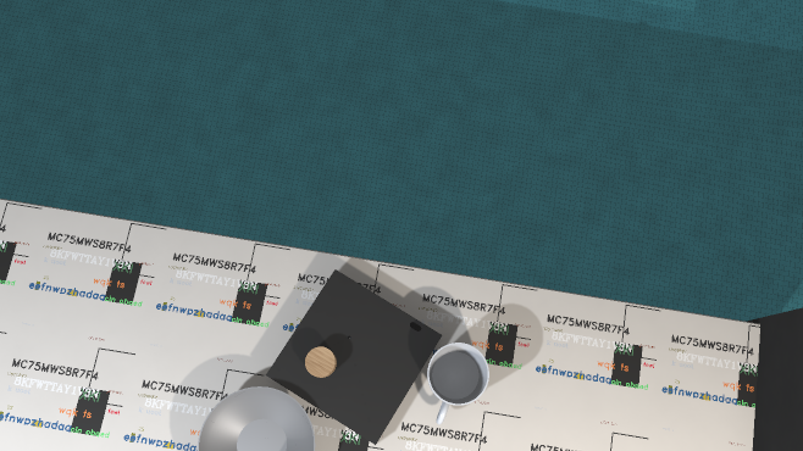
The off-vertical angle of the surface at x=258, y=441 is 90 degrees.
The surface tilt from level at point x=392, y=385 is 0 degrees.
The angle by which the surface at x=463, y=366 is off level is 0 degrees.
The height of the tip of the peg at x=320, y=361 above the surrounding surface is 26 mm.
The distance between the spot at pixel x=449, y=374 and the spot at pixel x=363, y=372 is 134 mm.
